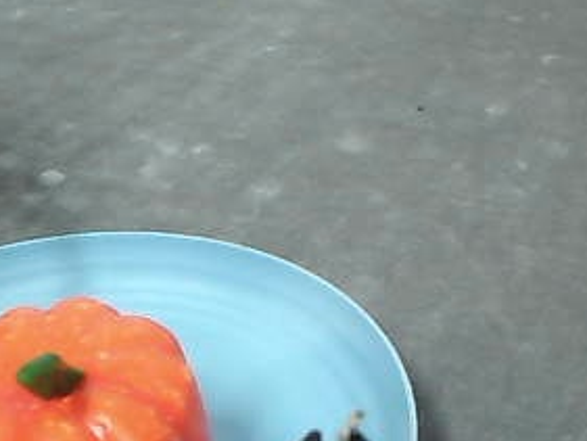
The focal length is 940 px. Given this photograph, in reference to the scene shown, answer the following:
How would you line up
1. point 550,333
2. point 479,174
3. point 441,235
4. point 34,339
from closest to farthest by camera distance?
point 34,339
point 550,333
point 441,235
point 479,174

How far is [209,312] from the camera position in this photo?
1.114ft

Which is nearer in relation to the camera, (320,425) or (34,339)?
(34,339)

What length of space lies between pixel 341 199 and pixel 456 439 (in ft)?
0.513

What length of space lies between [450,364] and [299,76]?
0.265 metres

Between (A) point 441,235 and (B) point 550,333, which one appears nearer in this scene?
(B) point 550,333

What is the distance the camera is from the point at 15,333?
253 millimetres

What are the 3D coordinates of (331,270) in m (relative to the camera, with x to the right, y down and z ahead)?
(0.015, 0.020, 0.378)

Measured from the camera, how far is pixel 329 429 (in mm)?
291

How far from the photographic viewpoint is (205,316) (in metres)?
0.339

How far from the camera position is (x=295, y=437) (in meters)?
0.292

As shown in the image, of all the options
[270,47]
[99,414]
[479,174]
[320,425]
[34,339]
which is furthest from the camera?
[270,47]

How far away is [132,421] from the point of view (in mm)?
226

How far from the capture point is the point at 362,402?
294mm

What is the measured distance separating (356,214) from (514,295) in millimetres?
86

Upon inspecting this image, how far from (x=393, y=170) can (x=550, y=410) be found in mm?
172

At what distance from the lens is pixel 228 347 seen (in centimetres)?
32.8

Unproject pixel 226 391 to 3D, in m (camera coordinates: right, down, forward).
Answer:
(-0.022, 0.057, 0.312)

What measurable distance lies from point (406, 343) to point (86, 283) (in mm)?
119

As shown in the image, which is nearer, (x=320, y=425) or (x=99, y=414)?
(x=99, y=414)

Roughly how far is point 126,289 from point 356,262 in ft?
0.307

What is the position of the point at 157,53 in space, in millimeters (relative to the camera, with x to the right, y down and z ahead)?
(-82, -101, 581)

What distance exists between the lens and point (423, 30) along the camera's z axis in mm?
606
